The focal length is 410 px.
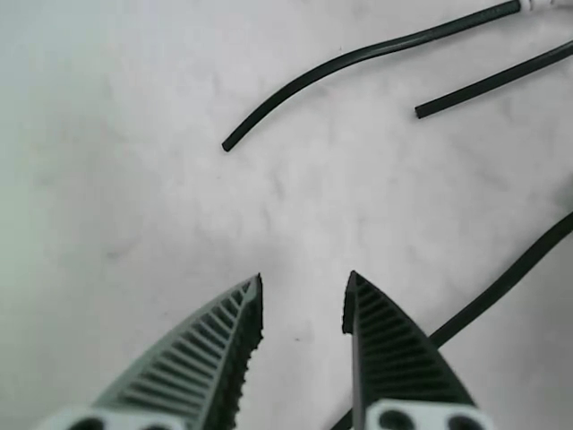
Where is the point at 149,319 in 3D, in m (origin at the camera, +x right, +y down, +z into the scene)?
(-0.050, 0.043, 0.159)

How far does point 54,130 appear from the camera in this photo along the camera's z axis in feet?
0.541

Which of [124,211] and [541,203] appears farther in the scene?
[124,211]

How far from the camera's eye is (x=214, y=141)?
0.155m

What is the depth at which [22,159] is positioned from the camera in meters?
0.167

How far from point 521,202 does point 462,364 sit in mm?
60

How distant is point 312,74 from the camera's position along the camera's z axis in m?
0.143

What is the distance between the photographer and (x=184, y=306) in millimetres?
157

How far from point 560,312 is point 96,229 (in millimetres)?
172

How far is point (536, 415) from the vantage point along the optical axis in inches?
5.52

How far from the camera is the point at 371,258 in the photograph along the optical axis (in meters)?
0.147

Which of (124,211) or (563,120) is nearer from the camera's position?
(563,120)

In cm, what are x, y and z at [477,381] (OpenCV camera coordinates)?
(7.0, 6.0, 14.3)

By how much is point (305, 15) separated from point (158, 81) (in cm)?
6.1

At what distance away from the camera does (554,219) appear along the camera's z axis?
139 millimetres

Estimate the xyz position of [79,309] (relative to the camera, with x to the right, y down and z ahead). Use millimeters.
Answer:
(-79, 40, 164)

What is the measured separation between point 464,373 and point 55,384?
0.516 feet

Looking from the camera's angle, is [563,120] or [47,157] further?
[47,157]

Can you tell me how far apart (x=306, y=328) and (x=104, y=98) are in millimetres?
119

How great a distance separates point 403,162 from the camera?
14.5cm

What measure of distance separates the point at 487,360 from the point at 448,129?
8.2 centimetres
